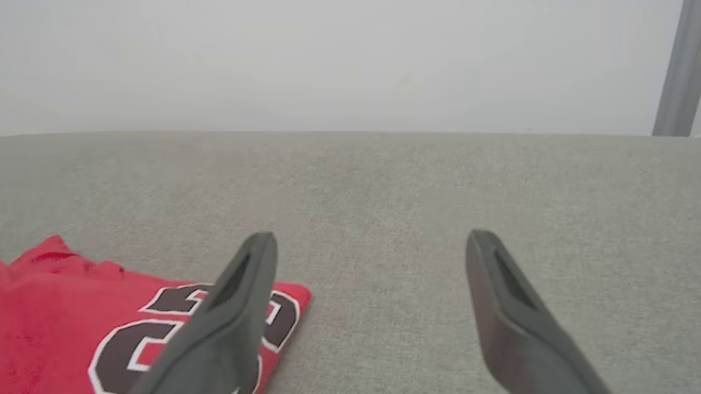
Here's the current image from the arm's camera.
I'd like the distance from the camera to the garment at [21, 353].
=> 23.4 centimetres.
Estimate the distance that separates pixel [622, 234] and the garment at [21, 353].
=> 36.2 centimetres.
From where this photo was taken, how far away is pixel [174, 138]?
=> 54.3 centimetres.
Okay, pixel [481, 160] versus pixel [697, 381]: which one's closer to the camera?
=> Pixel [697, 381].
